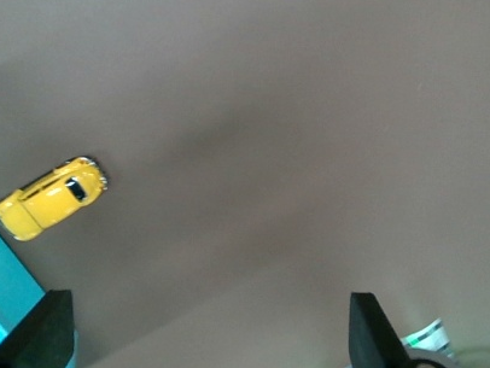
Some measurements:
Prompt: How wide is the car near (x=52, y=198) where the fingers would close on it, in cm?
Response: ~4.6 centimeters

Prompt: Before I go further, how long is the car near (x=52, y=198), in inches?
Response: ~4.2 inches

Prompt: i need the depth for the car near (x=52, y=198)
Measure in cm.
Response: ~44.5 centimeters

